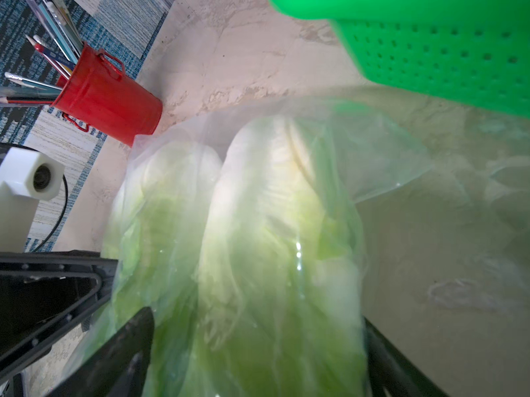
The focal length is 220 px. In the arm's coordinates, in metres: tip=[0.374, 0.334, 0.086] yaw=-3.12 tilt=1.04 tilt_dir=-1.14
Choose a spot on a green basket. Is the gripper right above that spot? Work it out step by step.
Green basket: at (485, 54)
Where the gripper would land: (309, 319)
Gap right in the image ≈ 0.106 m
Gap up in the image ≈ 0.092 m
Image right, in the arm's axes = (cos(yaw), sin(yaw)) = (cos(-3.12), sin(-3.12)) = (-1.000, -0.022)
Image up, in the arm's axes = (-sin(yaw), cos(yaw)) = (0.022, -1.000)
Move = gap right × image right + gap up × image up = 0.106 × (-1.000, -0.022) + 0.092 × (0.022, -1.000) = (-0.104, -0.094) m
New position = tip + move = (0.374, 0.334) + (-0.104, -0.094) = (0.270, 0.240) m
Length of the move = √((-0.104)² + (-0.094)²) = 0.140 m
Lined up (within 0.02 m)? 0.140 ≥ 0.02, so no
